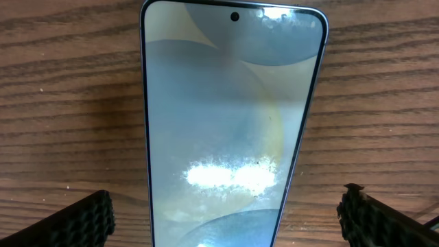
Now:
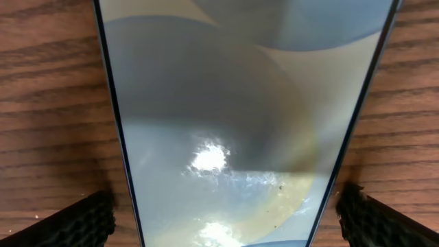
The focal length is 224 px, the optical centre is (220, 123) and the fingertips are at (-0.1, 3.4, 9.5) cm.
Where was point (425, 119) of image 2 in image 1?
[358, 117]
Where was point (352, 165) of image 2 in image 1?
[311, 151]
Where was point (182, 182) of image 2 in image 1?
[188, 156]
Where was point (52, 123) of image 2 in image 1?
[95, 110]
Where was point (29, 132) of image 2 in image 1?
[77, 116]
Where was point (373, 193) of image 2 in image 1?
[328, 174]
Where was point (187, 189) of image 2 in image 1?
[191, 162]
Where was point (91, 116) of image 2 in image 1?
[124, 106]
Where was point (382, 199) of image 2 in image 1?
[335, 179]
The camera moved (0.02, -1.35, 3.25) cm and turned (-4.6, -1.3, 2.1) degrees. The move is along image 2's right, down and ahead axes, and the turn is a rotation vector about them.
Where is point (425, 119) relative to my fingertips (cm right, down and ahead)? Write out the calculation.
Match in image 1: (358, 117)
Lens distortion: small
Corrected for the turn = (358, 117) rotated by (4.6, 1.3, -2.1) degrees = (365, 93)
Shift in x = 365 - 425 = -60 px
Pixels from centre = 365 - 220 = 145 px
Depth = (focal length * move right - pixels from centre * move ahead) / shift = (224 * 0.02 - 145 * 3.25) / (-60) = (4.48 - 471.25) / (-60) = -466.77 / (-60) = 7.8 cm
Right of the camera = (x - centre x) * depth / focal length = (425 - 220) * 7.8 / 224 = 7.1 cm
Down from the camera = (y - centre y) * depth / focal length = (119 - 123) * 7.8 / 224 = -0.1 cm
Offset = (right, down, depth) - fingertips = (7.1, -0.1, 7.8) - (-0.1, 3.4, 9.5) = (7.2, -3.5, -1.7) cm
Would closing now pinch that exact spot? no
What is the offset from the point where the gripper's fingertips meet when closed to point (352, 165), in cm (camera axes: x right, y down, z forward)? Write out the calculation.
Match in image 1: (311, 151)
Lens distortion: small
Corrected for the turn = (311, 151) rotated by (4.6, 1.3, -2.1) degrees = (317, 130)
Shift in x = 317 - 352 = -35 px
Pixels from centre = 317 - 220 = 97 px
Depth = (focal length * move right - pixels from centre * move ahead) / shift = (224 * 0.02 - 97 * 3.25) / (-35) = (4.48 - 315.25) / (-35) = -310.77 / (-35) = 8.9 cm
Right of the camera = (x - centre x) * depth / focal length = (352 - 220) * 8.9 / 224 = 5.2 cm
Down from the camera = (y - centre y) * depth / focal length = (165 - 123) * 8.9 / 224 = 1.7 cm
Offset = (right, down, depth) - fingertips = (5.2, 1.7, 8.9) - (-0.1, 3.4, 9.5) = (5.3, -1.7, -0.6) cm
Would closing now pinch that exact spot? no
